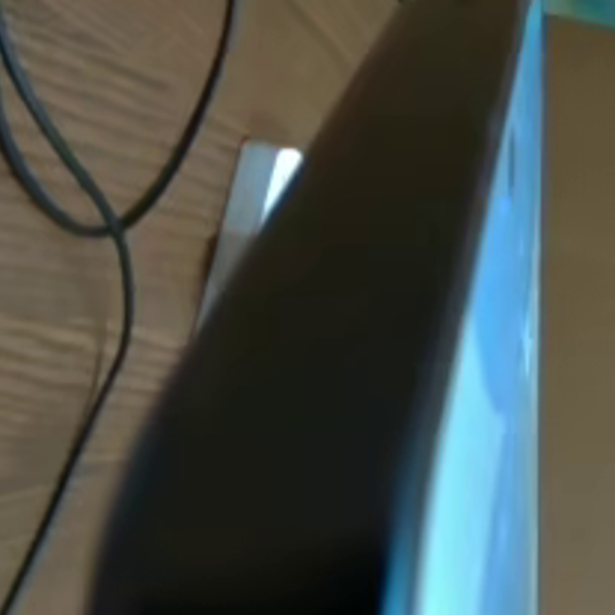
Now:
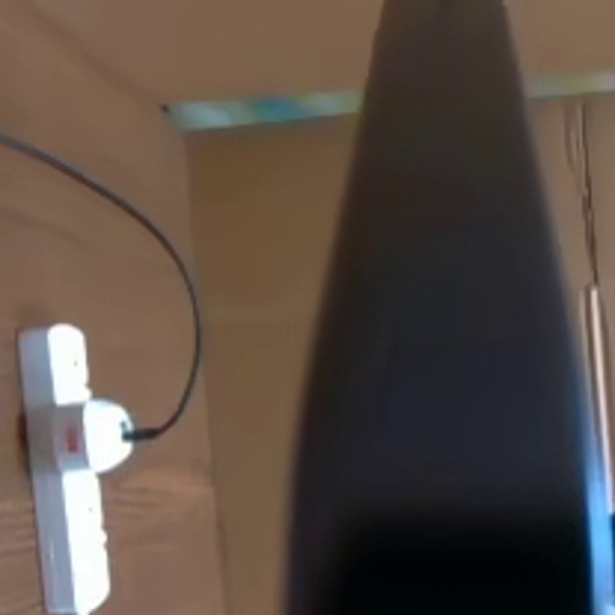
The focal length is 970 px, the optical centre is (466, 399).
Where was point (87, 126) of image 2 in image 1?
out of view
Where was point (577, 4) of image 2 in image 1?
out of view
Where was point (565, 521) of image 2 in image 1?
on the gripper
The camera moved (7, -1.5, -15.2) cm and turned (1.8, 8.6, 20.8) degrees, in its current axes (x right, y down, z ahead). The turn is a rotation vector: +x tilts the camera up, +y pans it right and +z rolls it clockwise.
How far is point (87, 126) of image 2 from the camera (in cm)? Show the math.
Same point in image 1: out of view, so can't triangulate
Estimated depth ≈ 82.5 cm
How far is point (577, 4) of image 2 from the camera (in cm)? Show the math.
Same point in image 1: out of view, so can't triangulate
Estimated depth ≈ 85.1 cm
